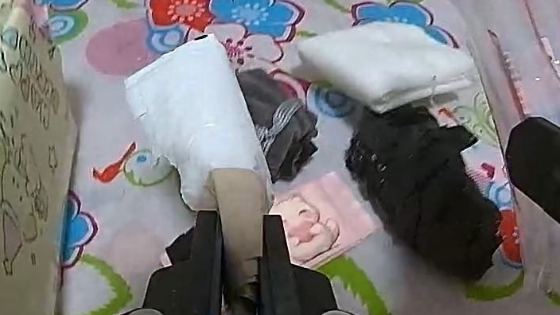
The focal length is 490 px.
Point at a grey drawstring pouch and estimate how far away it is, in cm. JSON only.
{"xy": [280, 122], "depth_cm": 22.9}
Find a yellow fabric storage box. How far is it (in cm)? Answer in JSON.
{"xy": [21, 118], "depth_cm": 17.7}
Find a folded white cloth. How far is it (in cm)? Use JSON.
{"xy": [387, 62], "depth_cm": 24.0}
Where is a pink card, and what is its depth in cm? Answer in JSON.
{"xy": [320, 217], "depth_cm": 22.6}
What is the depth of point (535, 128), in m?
0.104
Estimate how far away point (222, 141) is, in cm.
13.0
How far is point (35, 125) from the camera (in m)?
0.193
